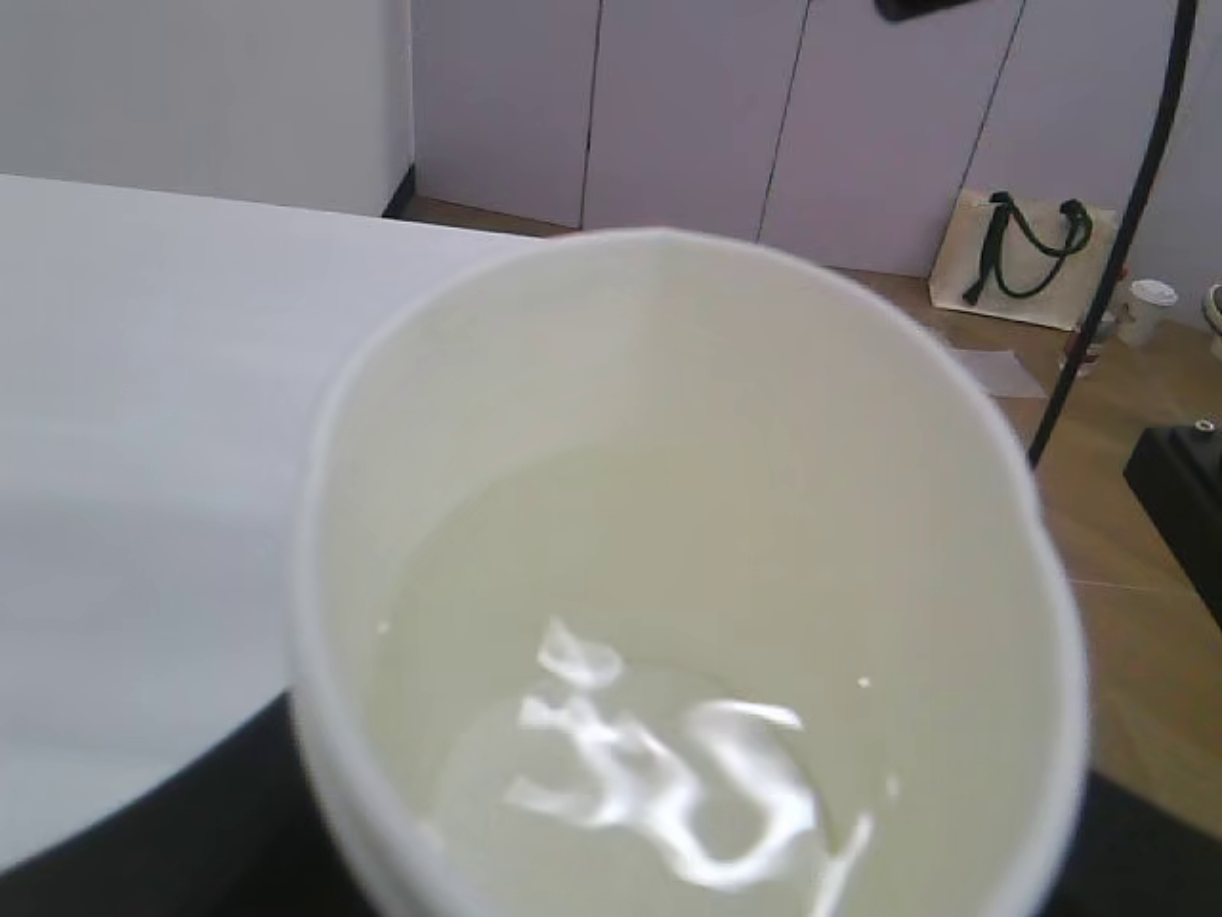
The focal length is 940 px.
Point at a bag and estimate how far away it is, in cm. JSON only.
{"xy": [1024, 262], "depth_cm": 211.6}
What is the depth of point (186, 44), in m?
1.008
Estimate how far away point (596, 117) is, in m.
1.968
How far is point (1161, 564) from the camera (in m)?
1.506
